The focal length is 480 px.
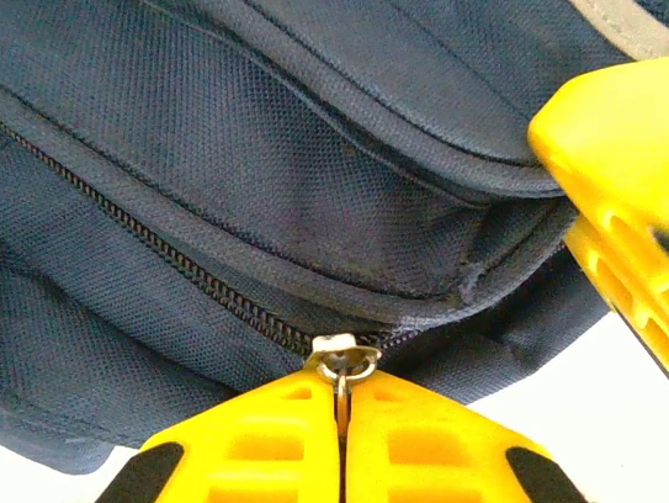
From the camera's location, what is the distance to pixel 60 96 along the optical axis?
0.099 meters

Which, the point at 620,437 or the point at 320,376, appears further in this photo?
the point at 620,437

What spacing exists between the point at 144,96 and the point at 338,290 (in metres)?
0.056

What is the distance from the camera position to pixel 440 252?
0.310ft

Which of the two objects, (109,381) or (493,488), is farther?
(109,381)

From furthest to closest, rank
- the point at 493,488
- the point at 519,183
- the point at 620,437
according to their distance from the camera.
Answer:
1. the point at 620,437
2. the point at 519,183
3. the point at 493,488

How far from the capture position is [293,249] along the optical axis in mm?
93

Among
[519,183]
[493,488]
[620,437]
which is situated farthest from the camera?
[620,437]

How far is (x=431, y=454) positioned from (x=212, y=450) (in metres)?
0.032

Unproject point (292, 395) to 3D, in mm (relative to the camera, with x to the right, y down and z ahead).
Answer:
(-7, 24, 80)

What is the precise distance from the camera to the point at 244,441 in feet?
0.234

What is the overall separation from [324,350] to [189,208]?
39 mm

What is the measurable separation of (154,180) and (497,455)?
78 millimetres

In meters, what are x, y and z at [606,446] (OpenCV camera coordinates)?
(0.139, 0.100, 0.244)

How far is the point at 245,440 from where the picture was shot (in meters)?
0.072

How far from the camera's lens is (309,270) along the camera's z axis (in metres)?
0.092

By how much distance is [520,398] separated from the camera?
23.3 centimetres

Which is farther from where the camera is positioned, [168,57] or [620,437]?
[620,437]

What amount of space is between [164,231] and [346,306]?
3.9cm

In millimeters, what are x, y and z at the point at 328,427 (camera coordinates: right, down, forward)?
(-1, 25, 70)

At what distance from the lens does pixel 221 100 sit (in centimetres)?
9.7

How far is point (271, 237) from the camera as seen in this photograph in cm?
9.4

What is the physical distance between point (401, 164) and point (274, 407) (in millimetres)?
50
